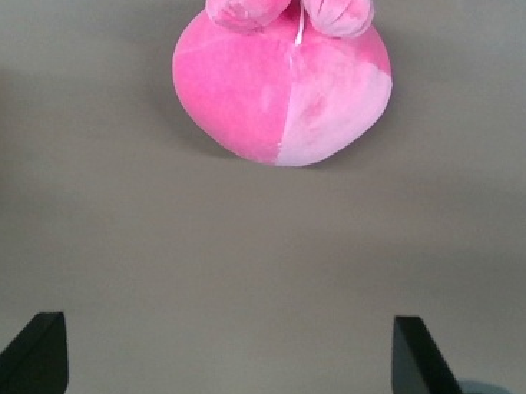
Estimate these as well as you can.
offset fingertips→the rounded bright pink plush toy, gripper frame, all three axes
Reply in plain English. To get to the rounded bright pink plush toy: 0.7 inches right, 3.0 inches up and 9.7 inches forward.
